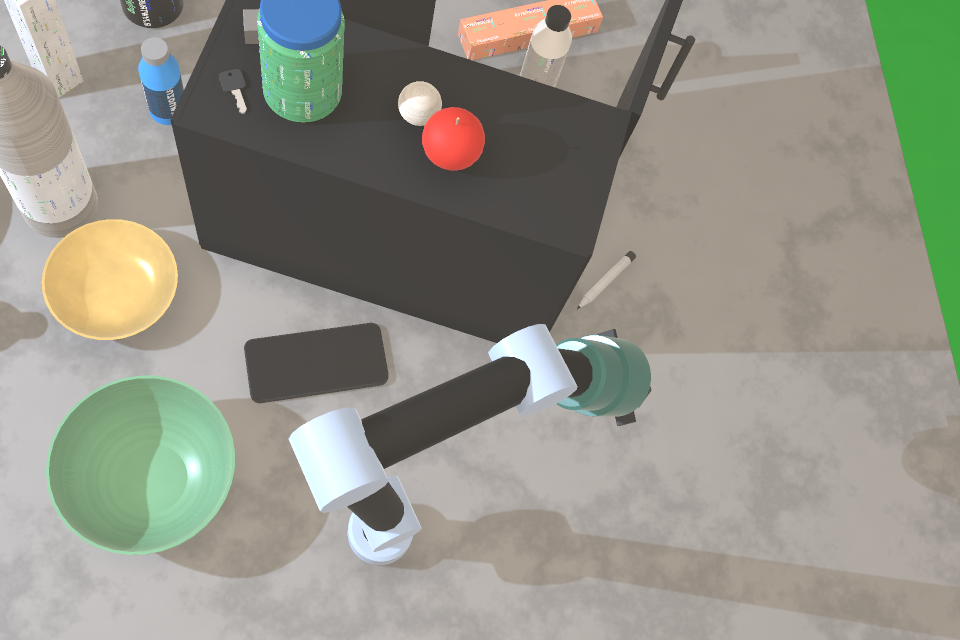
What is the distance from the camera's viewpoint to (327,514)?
1265 millimetres

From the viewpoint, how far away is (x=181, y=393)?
1232mm

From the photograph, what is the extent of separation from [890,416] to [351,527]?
0.680 m

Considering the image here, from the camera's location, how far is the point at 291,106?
3.526ft

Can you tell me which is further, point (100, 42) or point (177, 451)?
point (100, 42)

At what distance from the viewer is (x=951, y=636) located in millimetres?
1312

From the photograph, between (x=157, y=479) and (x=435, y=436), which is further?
(x=157, y=479)

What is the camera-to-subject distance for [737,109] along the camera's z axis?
153.3cm

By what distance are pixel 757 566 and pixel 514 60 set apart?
0.720m

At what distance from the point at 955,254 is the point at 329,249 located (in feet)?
6.104

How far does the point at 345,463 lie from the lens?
32.00 inches

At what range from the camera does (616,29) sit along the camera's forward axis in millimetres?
1553

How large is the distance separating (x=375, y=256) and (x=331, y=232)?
0.186 feet

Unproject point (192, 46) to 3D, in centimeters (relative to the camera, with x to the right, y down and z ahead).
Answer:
(-37.0, -35.2, 145.4)

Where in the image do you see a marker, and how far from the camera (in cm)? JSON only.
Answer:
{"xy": [607, 279], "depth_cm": 140.2}

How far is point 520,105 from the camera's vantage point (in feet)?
3.764

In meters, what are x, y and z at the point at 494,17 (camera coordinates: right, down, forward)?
(0.019, -0.399, 1.489)

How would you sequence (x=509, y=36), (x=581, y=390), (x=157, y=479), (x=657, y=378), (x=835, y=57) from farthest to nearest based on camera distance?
(x=835, y=57), (x=509, y=36), (x=657, y=378), (x=157, y=479), (x=581, y=390)

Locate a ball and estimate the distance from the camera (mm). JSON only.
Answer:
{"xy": [419, 102], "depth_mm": 1086}
